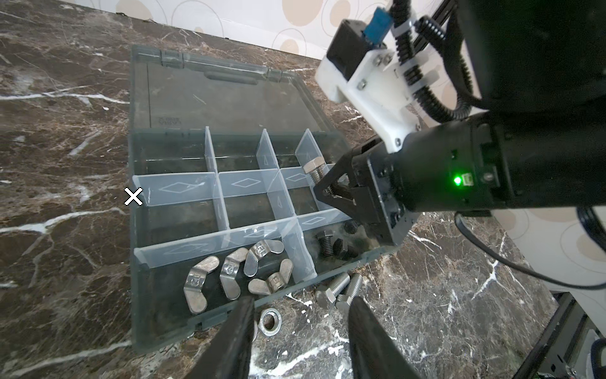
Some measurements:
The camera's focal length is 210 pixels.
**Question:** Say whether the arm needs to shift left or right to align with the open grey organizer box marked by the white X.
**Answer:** left

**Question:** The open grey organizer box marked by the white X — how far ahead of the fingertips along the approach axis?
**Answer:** roughly 11.2 cm

